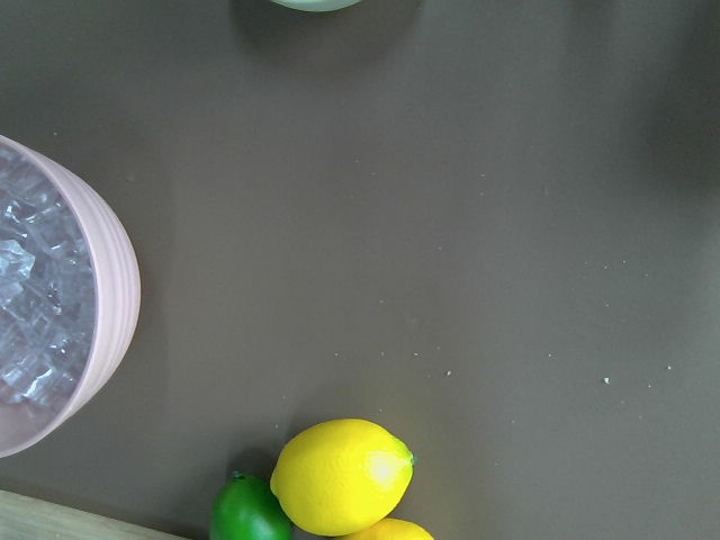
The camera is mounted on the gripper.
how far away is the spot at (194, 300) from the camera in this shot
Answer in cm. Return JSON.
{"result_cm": 38.5}
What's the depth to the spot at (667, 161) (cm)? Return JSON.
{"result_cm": 31.6}
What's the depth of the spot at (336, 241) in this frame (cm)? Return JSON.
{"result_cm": 36.0}
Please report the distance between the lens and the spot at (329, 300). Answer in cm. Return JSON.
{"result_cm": 36.4}
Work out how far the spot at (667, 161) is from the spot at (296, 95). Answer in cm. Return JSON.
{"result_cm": 24.2}
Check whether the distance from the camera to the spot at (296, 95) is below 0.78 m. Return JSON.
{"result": true}
